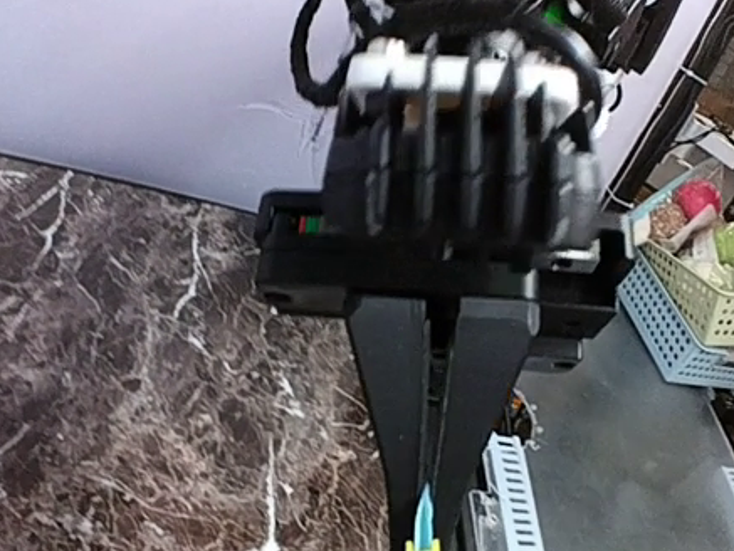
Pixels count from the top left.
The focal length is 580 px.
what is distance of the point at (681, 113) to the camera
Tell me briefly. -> The distance between the lens and the point at (681, 113) is 65.9 centimeters.
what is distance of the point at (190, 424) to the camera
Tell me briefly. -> The distance between the lens and the point at (190, 424) is 43.4 centimeters.
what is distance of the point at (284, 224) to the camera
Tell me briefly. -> The distance between the lens and the point at (284, 224) is 14.8 centimeters.
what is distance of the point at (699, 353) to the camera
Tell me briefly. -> The distance between the lens and the point at (699, 353) is 68.4 centimeters.
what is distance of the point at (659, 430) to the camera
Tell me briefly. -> The distance between the lens and the point at (659, 430) is 63.7 centimeters.
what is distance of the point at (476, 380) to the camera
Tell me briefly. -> The distance between the lens and the point at (476, 380) is 13.2 centimeters.
